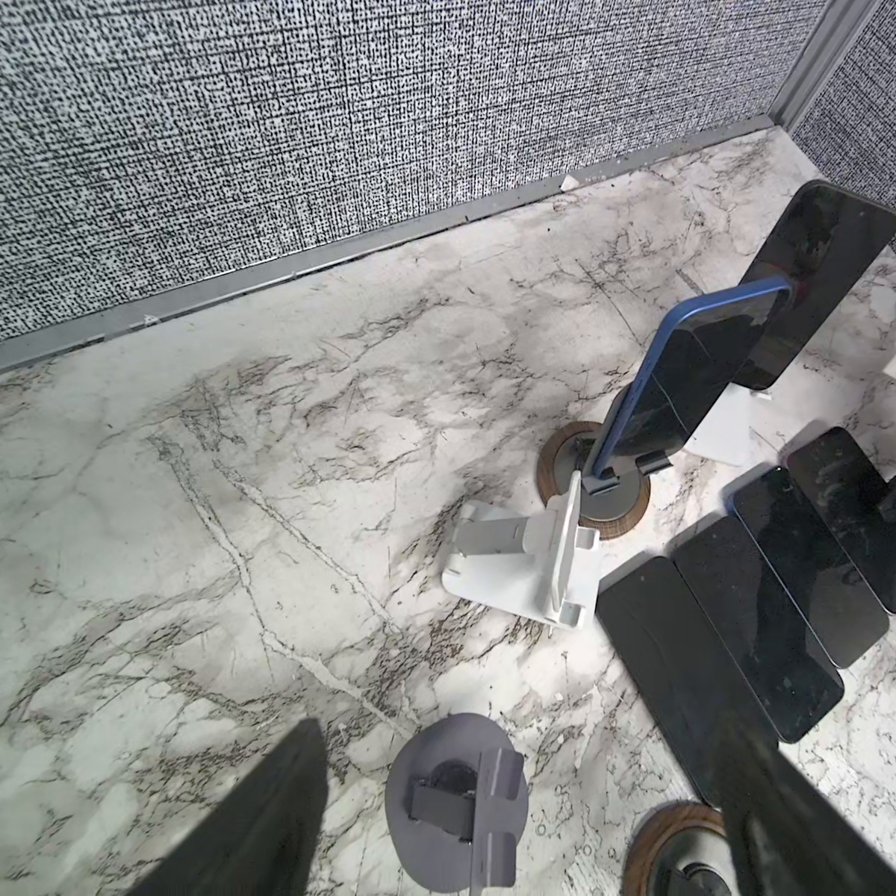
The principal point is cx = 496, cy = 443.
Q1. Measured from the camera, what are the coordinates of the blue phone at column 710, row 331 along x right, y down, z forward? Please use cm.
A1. (9.0, -5.7, 23.8)

